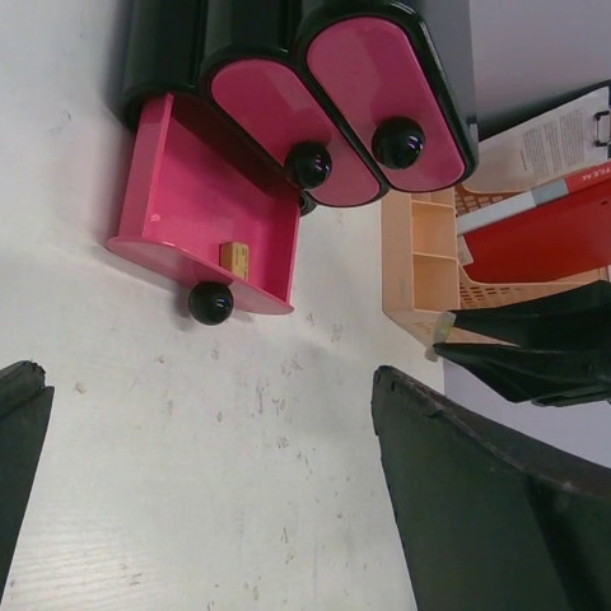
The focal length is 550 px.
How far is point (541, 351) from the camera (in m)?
0.397
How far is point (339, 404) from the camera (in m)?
0.601
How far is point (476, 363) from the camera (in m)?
0.444
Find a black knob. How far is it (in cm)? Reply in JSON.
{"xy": [399, 134], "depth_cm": 31.2}
